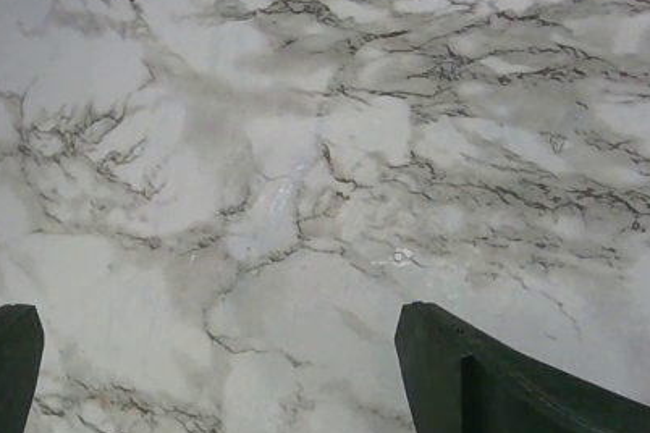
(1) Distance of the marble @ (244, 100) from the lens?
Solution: About 12.2 in
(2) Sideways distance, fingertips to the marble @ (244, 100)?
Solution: 0.3 in to the right
